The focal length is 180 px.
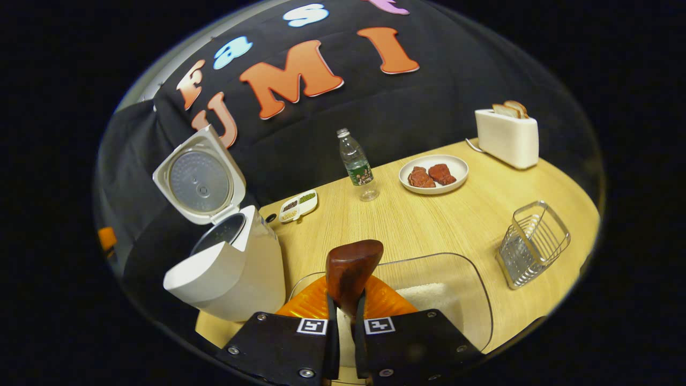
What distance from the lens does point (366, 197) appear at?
1.526ft

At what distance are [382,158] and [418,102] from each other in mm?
300

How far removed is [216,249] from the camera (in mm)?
176

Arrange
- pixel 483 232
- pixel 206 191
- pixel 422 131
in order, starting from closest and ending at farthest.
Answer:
pixel 483 232, pixel 206 191, pixel 422 131

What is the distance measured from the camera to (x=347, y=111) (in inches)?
21.75

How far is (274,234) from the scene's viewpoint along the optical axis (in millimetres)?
374

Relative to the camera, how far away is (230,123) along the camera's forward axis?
55.4 cm

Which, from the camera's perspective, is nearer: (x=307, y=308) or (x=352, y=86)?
(x=307, y=308)

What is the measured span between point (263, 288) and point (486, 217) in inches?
16.11

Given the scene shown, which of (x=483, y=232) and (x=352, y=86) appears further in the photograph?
(x=352, y=86)

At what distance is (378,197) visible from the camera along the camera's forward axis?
1.527 ft

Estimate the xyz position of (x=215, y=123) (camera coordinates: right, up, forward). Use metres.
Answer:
(-0.582, 0.377, 0.544)

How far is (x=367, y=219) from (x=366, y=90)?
0.498 m

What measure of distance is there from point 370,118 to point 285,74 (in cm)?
38.1

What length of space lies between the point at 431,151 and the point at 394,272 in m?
0.547

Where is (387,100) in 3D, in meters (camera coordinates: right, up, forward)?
(0.156, 0.395, 0.516)

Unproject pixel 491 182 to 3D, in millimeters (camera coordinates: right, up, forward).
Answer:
(360, 41, 306)

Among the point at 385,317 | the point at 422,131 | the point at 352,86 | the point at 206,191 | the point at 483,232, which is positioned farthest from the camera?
the point at 422,131

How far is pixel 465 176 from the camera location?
0.338m

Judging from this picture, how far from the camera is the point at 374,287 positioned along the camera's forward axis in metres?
0.109

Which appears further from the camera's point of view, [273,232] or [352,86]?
[352,86]

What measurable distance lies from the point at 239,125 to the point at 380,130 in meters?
0.585

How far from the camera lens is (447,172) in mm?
399
